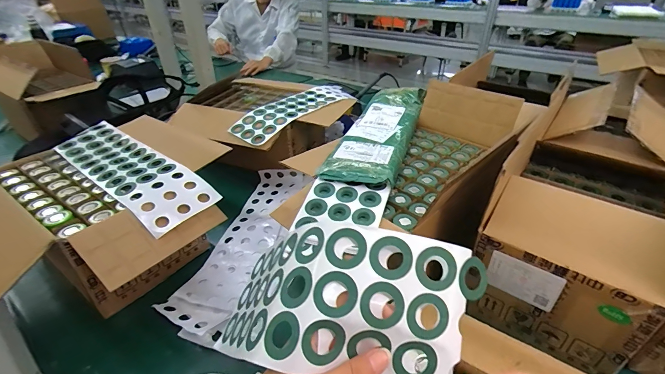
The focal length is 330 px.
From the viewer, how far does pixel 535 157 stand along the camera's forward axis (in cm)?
56.7

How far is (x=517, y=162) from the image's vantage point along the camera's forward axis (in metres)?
0.518

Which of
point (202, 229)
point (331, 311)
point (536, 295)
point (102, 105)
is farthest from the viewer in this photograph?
point (102, 105)

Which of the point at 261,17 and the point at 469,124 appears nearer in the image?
the point at 469,124

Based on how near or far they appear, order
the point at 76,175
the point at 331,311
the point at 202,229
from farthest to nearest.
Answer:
the point at 76,175 > the point at 202,229 > the point at 331,311

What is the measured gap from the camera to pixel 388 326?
0.232 metres

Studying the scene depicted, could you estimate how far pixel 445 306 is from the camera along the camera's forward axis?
239 millimetres

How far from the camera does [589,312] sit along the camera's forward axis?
378 millimetres

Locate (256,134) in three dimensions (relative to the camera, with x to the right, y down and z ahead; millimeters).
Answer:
(-164, -112, 711)

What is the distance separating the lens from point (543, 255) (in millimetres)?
385

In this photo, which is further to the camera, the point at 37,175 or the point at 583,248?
the point at 37,175

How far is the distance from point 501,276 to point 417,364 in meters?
0.249

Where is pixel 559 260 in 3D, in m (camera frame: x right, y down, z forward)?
(0.259, 0.084, 0.376)

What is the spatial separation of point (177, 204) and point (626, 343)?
0.588 metres

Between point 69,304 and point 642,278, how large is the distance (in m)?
0.771

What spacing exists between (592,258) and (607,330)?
8.6 centimetres

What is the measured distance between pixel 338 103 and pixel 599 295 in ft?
1.999

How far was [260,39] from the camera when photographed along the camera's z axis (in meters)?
1.971

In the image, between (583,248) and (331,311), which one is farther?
(583,248)

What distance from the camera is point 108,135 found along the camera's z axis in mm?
645

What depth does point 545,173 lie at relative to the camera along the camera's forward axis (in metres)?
0.547

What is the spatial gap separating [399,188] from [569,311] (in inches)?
10.29

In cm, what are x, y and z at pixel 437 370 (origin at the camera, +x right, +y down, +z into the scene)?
(7.4, 13.1, 23.5)
